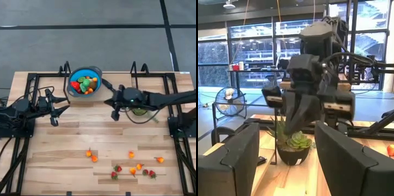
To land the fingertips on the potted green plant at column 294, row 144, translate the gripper 5 centimeters to the right, 24 centimeters down and 34 centimeters forward.
